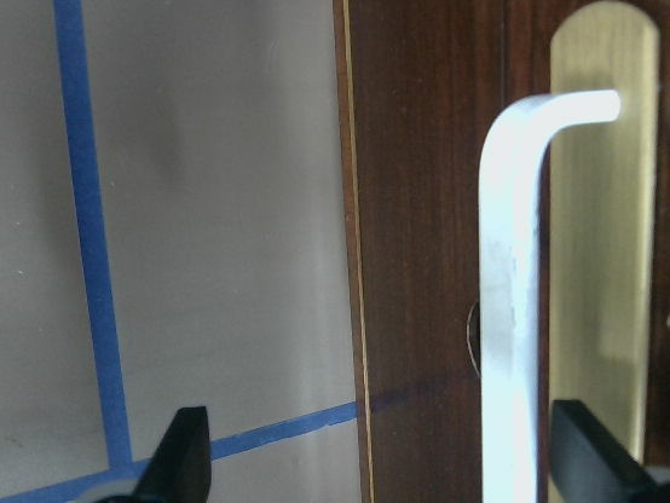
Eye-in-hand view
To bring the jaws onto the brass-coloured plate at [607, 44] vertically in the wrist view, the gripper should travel 101 mm up.
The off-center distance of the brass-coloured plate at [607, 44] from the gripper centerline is 54 mm right.
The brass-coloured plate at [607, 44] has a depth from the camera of 134 mm.
